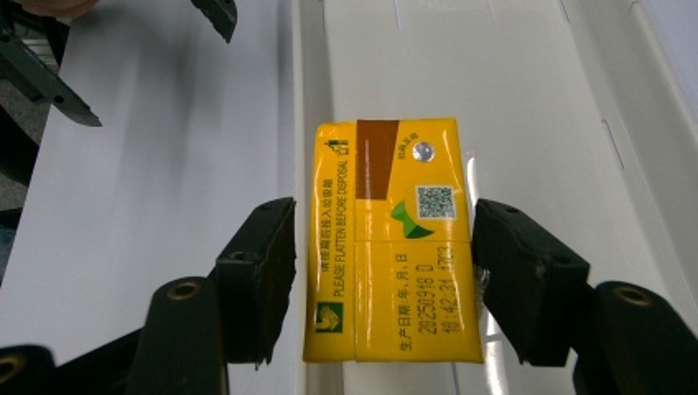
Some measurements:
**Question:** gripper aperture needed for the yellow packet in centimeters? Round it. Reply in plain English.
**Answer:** In reality, the yellow packet is 4 centimeters wide.

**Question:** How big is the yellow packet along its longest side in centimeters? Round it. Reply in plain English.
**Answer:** Measured along its longest side, the yellow packet is about 6 centimeters.

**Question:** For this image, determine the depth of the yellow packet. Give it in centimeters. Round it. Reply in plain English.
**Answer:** By my estimate, the yellow packet is 8 centimeters from the camera.

